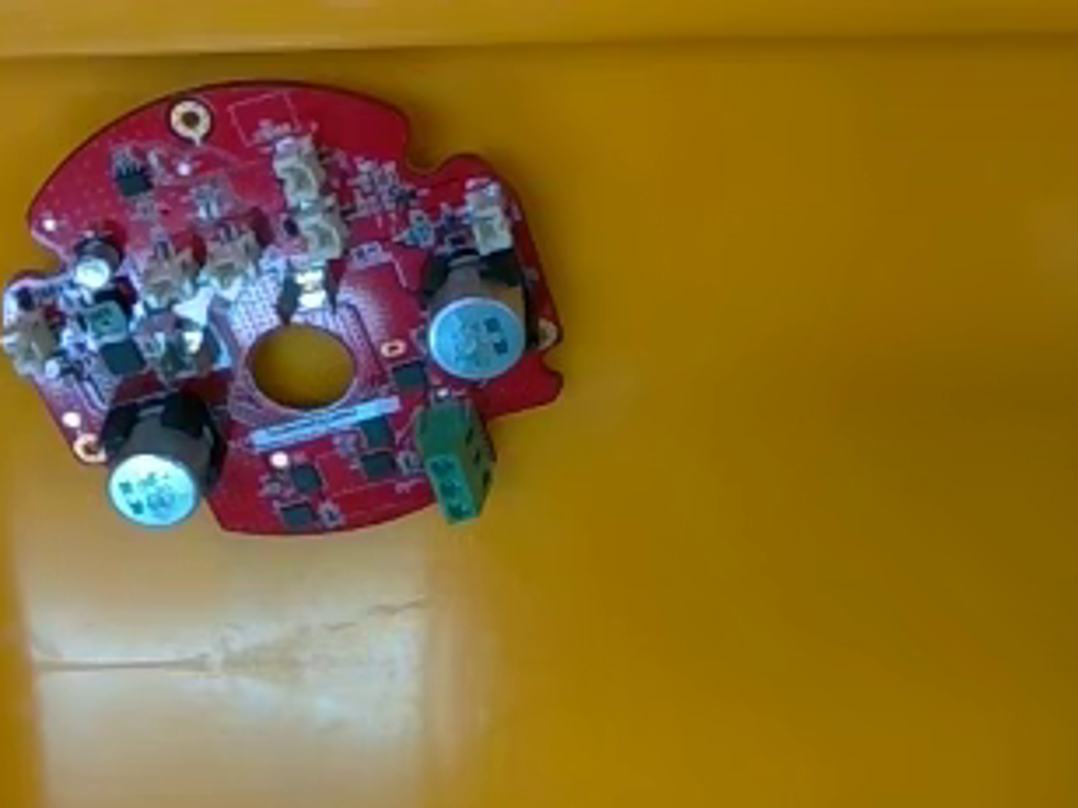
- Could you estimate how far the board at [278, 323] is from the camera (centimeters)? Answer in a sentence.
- The board at [278, 323] sits 23.6 cm from the camera.
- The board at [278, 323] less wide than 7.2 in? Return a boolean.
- true
